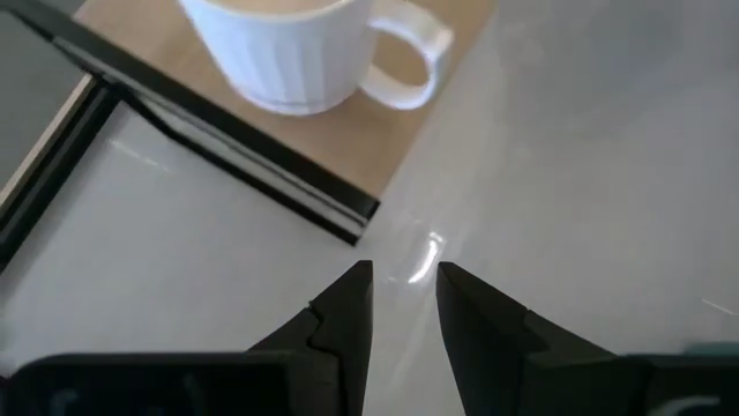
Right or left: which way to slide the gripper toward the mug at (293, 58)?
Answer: left
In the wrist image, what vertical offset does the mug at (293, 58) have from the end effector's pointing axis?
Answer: up: 62mm
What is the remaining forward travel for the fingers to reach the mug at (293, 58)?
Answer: 61mm
